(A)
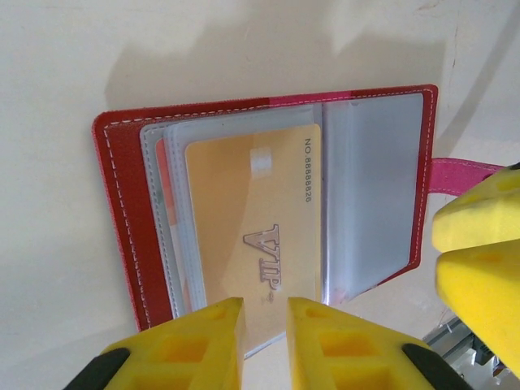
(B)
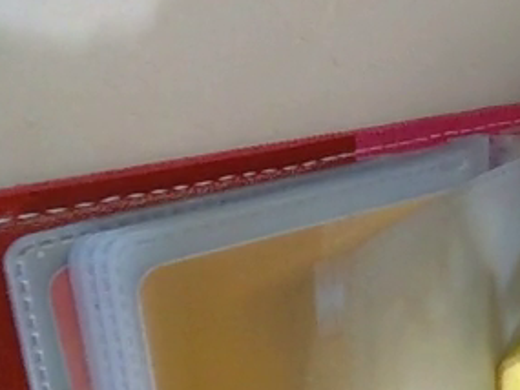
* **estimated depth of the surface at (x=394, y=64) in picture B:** 104 mm
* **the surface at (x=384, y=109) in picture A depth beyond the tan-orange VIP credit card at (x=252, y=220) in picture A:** 31 mm
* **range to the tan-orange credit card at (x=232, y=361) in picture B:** 89 mm
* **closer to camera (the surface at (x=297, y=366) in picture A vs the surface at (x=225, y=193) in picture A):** the surface at (x=297, y=366) in picture A
